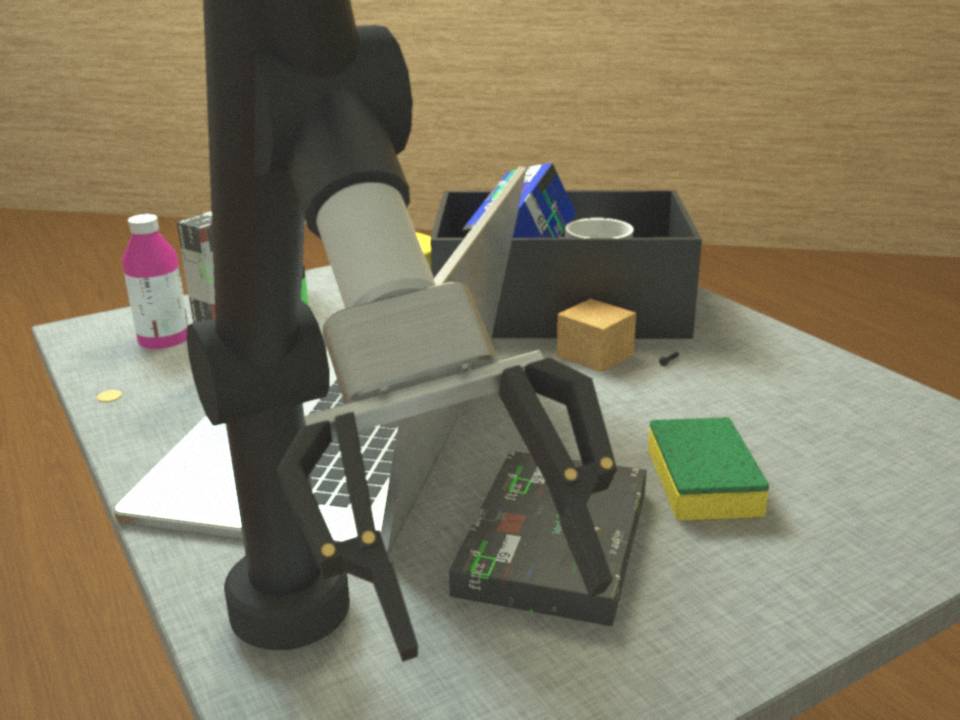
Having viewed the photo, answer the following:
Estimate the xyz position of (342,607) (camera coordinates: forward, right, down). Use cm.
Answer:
(65.7, -9.6, 17.3)

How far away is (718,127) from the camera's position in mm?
3476

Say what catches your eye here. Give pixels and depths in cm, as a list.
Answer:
- box (535, 547): 69.9 cm
- sponge (707, 469): 77.9 cm

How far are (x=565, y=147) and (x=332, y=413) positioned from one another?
3.383 meters

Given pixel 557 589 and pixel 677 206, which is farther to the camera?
pixel 677 206

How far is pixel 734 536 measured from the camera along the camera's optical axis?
0.749 meters

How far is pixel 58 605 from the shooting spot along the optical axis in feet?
5.974

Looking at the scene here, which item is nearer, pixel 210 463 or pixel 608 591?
pixel 608 591

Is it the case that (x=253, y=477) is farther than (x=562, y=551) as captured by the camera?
No

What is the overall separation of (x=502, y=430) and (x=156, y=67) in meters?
3.454

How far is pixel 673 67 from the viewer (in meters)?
3.419

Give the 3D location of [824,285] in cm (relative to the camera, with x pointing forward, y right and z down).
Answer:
(326.3, 119.3, -25.8)

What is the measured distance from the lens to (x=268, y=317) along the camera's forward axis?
53.4cm

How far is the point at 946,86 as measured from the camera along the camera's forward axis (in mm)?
3260

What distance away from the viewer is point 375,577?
34.0 centimetres

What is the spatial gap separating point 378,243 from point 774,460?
564mm

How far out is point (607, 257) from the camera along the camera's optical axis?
1049 millimetres

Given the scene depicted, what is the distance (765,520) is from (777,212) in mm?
3016
